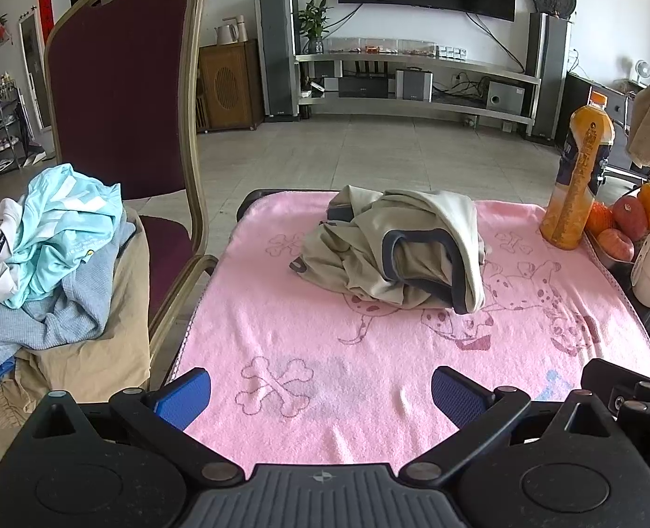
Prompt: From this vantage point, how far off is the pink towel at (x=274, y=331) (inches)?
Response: approximately 17.0 in

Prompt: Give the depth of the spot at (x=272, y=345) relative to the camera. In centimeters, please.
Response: approximately 41.4 cm

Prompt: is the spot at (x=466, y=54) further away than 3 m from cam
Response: no

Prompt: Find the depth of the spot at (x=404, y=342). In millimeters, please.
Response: approximately 407 mm

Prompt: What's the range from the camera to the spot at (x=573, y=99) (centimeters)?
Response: approximately 172.0 cm

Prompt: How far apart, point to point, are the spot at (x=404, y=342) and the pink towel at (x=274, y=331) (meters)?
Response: approximately 0.161 m

